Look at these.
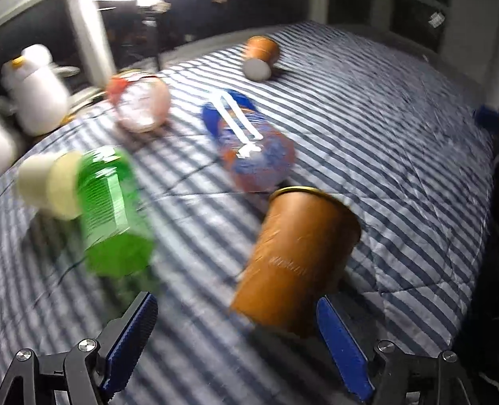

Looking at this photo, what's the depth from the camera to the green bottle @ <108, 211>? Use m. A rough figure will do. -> Approximately 0.17 metres
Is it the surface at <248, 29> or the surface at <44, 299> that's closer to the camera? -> The surface at <44, 299>
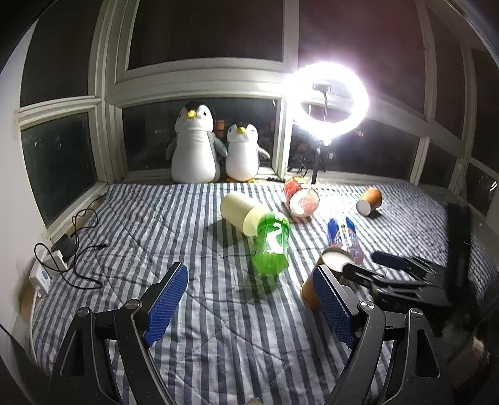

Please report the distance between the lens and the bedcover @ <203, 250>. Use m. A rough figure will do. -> Approximately 0.38 metres
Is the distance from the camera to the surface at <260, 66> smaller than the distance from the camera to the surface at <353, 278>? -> No
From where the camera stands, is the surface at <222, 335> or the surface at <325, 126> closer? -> The surface at <222, 335>
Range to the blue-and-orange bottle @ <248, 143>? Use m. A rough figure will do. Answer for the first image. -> Approximately 0.21 metres
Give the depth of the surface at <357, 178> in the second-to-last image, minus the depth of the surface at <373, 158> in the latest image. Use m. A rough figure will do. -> -0.57 metres
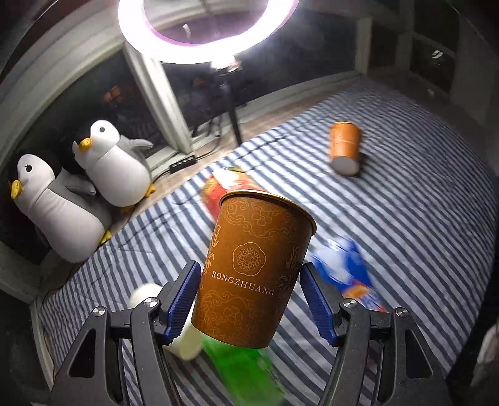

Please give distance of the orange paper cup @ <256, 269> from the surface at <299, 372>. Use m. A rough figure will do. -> Approximately 0.20 metres
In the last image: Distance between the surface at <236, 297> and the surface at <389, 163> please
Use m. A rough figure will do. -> Approximately 0.41 metres
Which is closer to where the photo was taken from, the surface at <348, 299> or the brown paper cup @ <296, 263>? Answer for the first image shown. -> The brown paper cup @ <296, 263>
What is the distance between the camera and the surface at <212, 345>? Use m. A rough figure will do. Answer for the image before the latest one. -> Approximately 0.21 metres
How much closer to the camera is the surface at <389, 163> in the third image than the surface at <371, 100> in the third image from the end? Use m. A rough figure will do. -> 0.07 metres
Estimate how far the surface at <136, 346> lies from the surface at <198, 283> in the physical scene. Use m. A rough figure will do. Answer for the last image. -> Approximately 0.06 metres
